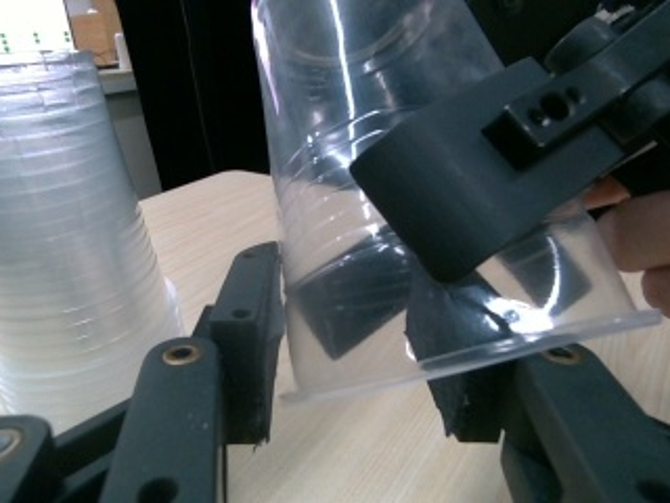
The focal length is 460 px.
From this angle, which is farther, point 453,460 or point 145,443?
point 453,460

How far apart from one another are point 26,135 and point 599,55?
138 millimetres

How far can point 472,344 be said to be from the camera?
6.9 centimetres

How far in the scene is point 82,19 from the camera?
1.935 metres

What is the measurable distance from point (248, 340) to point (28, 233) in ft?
0.306

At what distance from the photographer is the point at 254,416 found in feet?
0.264

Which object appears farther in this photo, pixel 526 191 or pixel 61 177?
pixel 61 177

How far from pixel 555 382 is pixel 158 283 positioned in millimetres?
140

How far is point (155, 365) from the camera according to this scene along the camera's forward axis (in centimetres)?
6.8

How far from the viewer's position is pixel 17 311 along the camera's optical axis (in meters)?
0.133

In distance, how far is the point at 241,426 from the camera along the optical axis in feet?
0.264

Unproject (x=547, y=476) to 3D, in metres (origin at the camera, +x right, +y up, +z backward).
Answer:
(0.032, -0.034, -0.071)

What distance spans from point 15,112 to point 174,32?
1.451 metres

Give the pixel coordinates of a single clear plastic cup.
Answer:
[331,166]

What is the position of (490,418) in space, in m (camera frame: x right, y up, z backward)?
(0.028, -0.030, -0.085)

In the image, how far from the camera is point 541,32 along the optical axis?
148 millimetres

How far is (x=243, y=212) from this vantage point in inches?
20.31

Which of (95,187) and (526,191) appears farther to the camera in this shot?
(95,187)
